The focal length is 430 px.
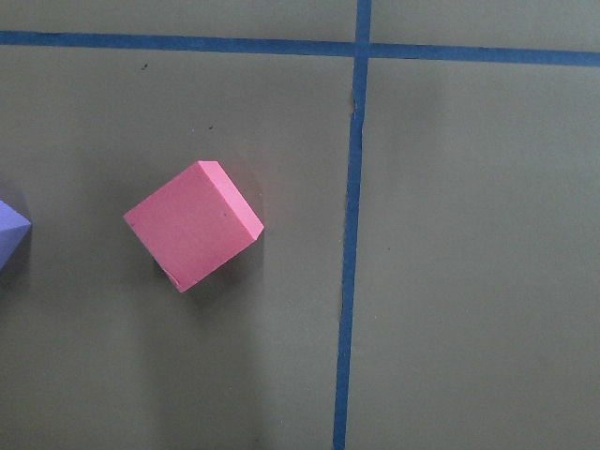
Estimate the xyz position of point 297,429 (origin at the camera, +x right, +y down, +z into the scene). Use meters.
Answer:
(-0.003, 0.169, 0.354)

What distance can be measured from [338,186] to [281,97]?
0.078 metres

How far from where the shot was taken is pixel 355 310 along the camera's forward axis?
0.341m

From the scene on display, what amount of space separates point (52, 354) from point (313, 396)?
21.3 cm

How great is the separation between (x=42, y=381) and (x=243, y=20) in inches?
12.81

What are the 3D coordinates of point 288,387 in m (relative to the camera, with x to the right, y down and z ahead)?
(-0.010, 0.132, 0.350)

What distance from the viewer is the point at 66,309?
1.129 feet

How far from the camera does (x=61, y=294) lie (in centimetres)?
34.3

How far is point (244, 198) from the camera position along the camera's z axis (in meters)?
0.331

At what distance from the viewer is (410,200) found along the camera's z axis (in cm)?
32.9

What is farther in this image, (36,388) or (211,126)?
(36,388)

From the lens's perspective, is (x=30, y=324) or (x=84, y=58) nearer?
(x=84, y=58)

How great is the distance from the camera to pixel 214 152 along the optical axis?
0.327 meters

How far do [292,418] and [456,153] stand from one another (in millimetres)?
247

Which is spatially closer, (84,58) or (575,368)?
(84,58)

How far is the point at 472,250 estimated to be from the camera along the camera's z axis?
1.095ft

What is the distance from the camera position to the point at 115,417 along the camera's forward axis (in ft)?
1.164

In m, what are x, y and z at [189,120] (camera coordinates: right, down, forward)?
(-0.083, -0.077, 0.324)

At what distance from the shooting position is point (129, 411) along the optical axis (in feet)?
1.161

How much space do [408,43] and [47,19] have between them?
0.867ft

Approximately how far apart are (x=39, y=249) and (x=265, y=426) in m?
0.228
